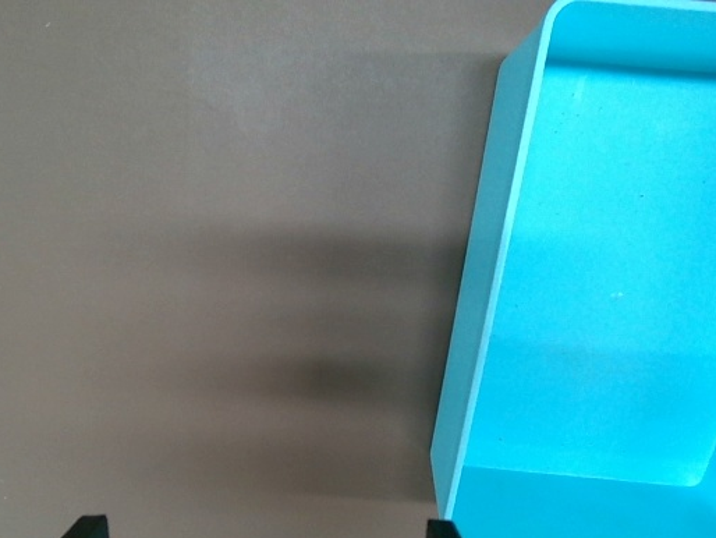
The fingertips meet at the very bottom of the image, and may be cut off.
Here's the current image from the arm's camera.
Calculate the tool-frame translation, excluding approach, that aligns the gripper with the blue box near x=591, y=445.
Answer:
The gripper should go 238 mm to the right and 56 mm down.
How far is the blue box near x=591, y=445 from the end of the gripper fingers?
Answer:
About 352 mm straight-line.
